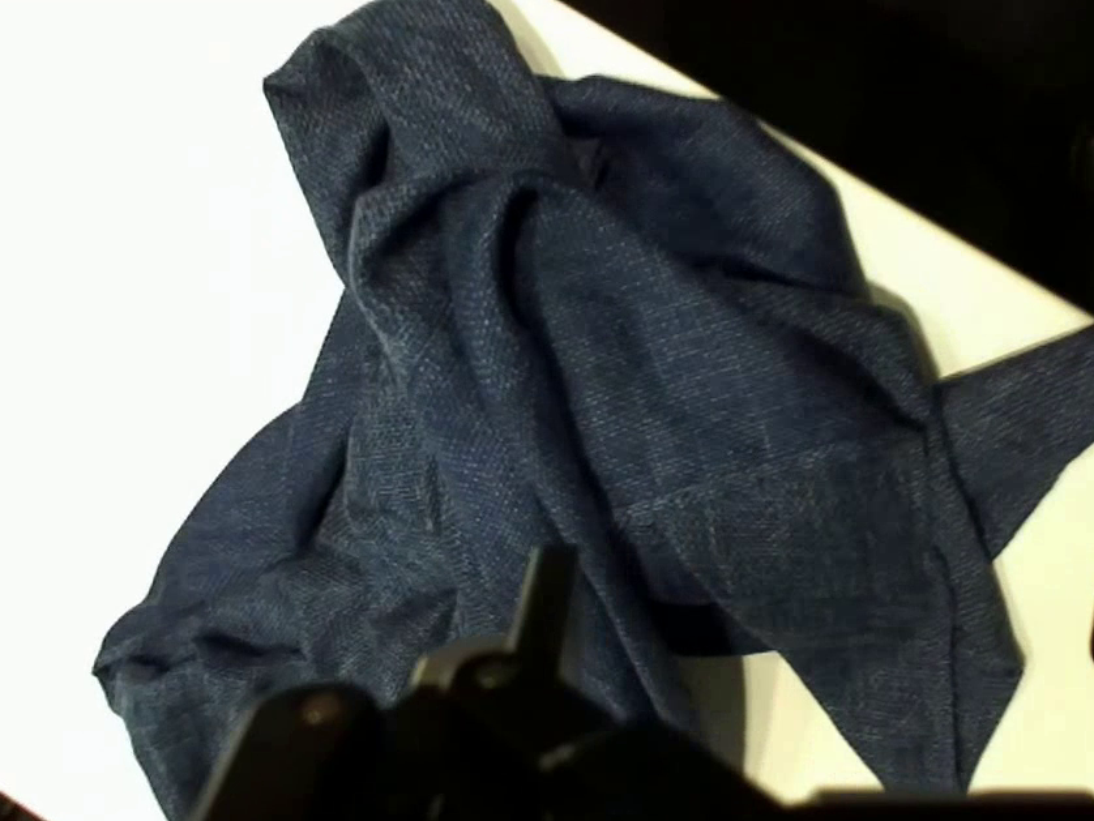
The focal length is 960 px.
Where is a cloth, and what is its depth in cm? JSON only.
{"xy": [726, 367], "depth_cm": 44.5}
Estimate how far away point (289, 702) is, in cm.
10.7
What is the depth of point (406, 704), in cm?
11.9
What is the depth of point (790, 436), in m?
0.453
